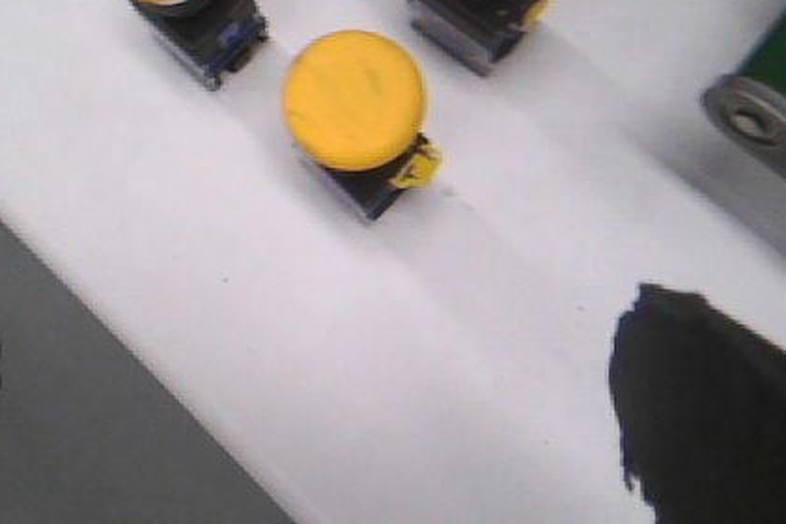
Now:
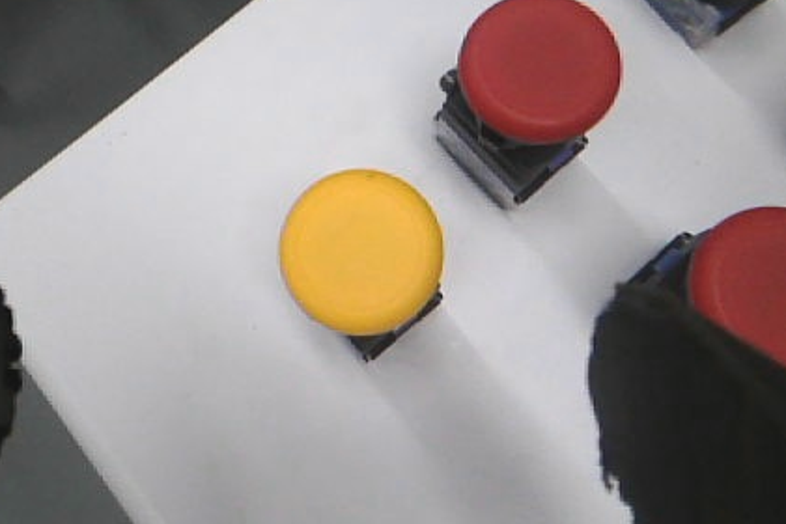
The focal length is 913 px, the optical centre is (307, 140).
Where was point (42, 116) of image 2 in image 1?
out of view
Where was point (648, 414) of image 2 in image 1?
on the gripper
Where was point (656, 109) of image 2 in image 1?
out of view
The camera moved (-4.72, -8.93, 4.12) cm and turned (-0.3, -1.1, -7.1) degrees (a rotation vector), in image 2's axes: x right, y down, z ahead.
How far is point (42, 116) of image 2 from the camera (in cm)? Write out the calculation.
Match in image 1: out of view, so can't triangulate
Estimated depth ≈ 97.1 cm
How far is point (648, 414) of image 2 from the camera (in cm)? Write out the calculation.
Match in image 1: it moves with the camera, so can't triangulate
Estimated depth ≈ 10.1 cm
